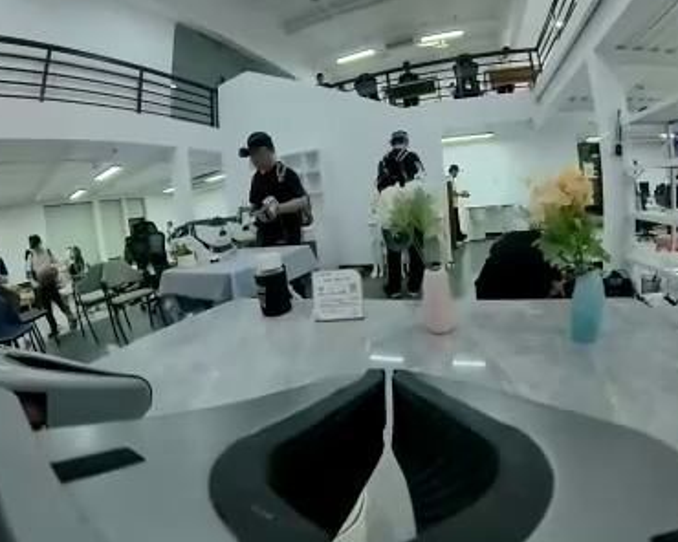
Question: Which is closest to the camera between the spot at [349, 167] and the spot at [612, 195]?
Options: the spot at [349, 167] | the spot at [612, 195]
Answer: the spot at [612, 195]

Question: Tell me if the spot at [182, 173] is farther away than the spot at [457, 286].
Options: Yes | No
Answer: Yes

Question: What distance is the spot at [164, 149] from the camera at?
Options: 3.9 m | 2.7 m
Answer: 3.9 m

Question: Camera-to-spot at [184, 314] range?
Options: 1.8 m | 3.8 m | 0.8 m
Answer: 1.8 m

